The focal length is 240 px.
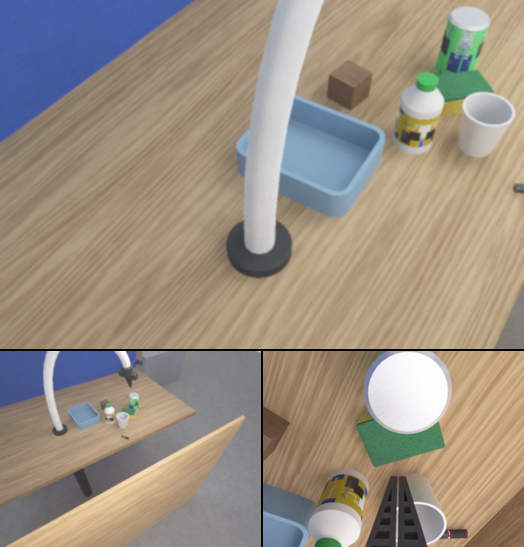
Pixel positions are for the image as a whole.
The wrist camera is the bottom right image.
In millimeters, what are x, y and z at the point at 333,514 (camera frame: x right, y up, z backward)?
(-68, -74, -268)

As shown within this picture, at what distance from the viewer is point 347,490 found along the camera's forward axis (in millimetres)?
306

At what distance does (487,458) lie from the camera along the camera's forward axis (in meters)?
0.336

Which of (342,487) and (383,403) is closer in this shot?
(383,403)

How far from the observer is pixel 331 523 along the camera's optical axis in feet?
0.865

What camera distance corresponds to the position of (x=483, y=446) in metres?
0.327

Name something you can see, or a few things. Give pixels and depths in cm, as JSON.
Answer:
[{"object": "cup", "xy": [424, 512], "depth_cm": 34.3}, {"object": "battery", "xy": [454, 534], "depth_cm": 38.8}, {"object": "bottle", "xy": [338, 515], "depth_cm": 26.9}, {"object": "can", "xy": [407, 388], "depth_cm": 17.2}, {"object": "sponge", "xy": [395, 443], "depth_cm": 28.5}, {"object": "block", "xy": [265, 432], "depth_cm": 27.3}]

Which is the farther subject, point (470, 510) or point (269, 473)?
point (470, 510)

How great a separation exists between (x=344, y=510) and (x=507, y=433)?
0.762ft

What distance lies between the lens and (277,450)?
1.108ft

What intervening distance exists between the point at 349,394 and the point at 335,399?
0.77 inches

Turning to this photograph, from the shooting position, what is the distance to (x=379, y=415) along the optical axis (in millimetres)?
182

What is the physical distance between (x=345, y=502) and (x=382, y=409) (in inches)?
5.89

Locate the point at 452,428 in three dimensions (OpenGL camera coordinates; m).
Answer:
(0.079, 0.027, -0.316)

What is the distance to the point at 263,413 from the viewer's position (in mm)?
297

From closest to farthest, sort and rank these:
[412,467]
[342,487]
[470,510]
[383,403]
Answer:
[383,403], [342,487], [412,467], [470,510]

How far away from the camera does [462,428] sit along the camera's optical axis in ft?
1.037

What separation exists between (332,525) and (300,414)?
0.148 metres
